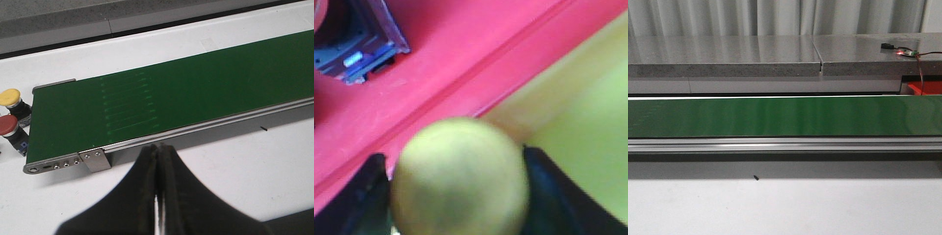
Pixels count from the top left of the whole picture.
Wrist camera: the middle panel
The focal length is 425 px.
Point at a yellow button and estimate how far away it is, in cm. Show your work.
Position in the image: (458, 191)
Opposite edges: (393, 177), (527, 208)
Size in pixels = √((527 - 393)² + (208 - 177)²) = 138 px
Actual size ≈ 3.3 cm
Depth = focal length × actual size / size in pixels = 425 × 3.3 / 138 = 10.2 cm
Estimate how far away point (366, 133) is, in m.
0.197
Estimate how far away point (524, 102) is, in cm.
16.1
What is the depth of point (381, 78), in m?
0.199
